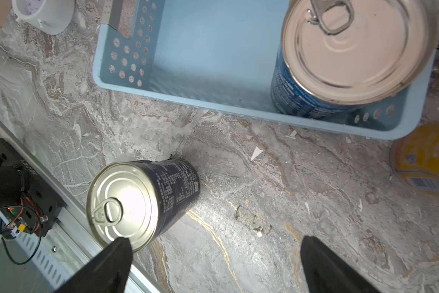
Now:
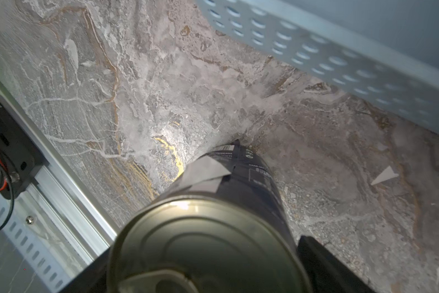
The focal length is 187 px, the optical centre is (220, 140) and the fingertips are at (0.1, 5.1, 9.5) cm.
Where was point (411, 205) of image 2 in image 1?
[276, 166]
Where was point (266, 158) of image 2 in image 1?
[191, 162]
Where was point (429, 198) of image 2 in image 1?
[283, 159]
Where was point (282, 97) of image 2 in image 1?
[191, 124]
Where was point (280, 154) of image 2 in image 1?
[198, 157]
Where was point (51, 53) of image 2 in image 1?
[66, 134]
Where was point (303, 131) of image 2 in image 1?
[207, 139]
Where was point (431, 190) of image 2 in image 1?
[282, 154]
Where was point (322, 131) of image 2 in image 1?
[216, 137]
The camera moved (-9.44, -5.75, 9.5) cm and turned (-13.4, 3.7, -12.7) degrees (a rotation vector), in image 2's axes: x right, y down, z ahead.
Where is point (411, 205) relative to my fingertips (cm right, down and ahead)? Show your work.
Same point in image 1: (276, 166)
Lens distortion: small
Without the rotation = (276, 166) rotated by (13.4, -3.7, 12.7) degrees = (260, 132)
Shift in x = 260 - 411 = -151 px
Pixels from centre = 260 - 220 = 40 px
Depth = (focal length * move right - pixels from centre * move ahead) / shift = (187 * (-9.44) - 40 * 9.5) / (-151) = (-1765.28 - 380) / (-151) = -2145.28 / (-151) = 14.2 cm
Right of the camera: about 14.7 cm
Down from the camera: about 4.6 cm
From the fingertips = (right, down, depth) - fingertips = (14.7, 4.6, 14.2) - (0.1, 5.1, 9.5) = (14.6, -0.5, 4.7) cm
Would the fingertips close on that exact spot? no
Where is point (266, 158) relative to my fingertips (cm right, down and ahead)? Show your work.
Same point in image 1: (191, 162)
Lens distortion: small
Without the rotation = (191, 162) rotated by (13.4, -3.7, 12.7) degrees = (179, 110)
Shift in x = 179 - 266 = -87 px
Pixels from centre = 179 - 220 = -41 px
Depth = (focal length * move right - pixels from centre * move ahead) / shift = (187 * (-9.44) - (-41) * 9.5) / (-87) = (-1765.28 - (-389.5)) / (-87) = -1375.78 / (-87) = 15.8 cm
Right of the camera: about 4.0 cm
Down from the camera: about 1.4 cm
From the fingertips = (right, down, depth) - fingertips = (4.0, 1.4, 15.8) - (0.1, 5.1, 9.5) = (3.9, -3.7, 6.3) cm
Would the fingertips close on that exact spot? no
